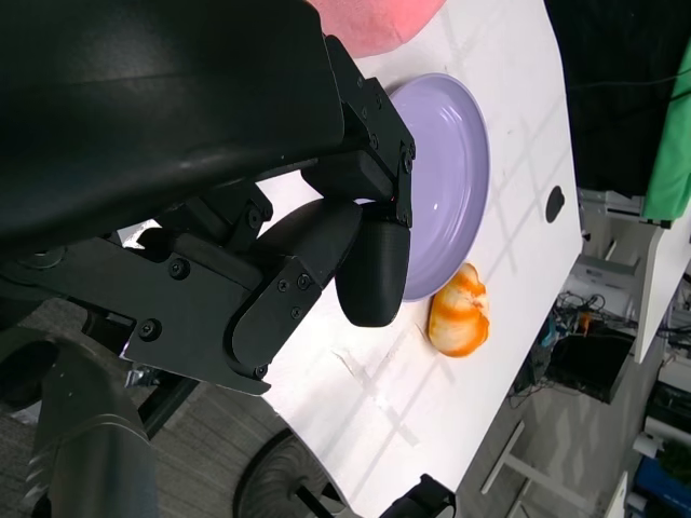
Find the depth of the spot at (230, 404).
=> Depth: 126.1 centimetres.
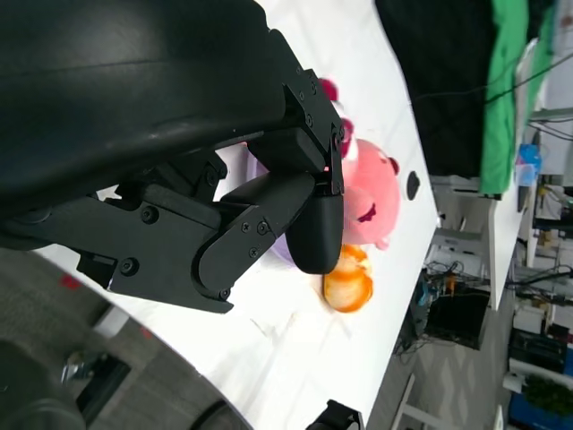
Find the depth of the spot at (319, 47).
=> Depth: 43.3 centimetres.
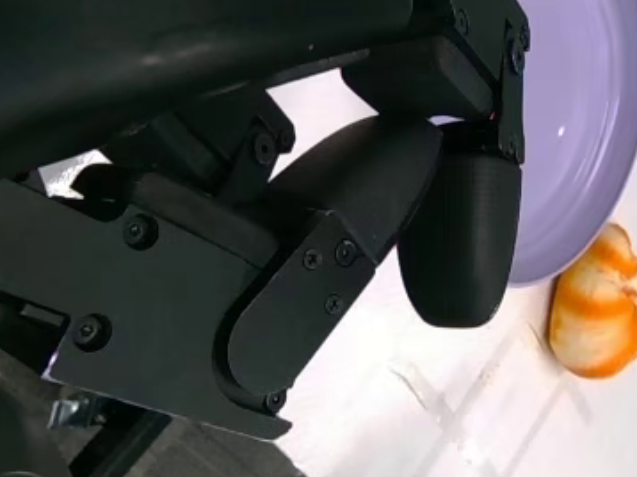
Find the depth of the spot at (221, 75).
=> Depth: 7.1 centimetres.
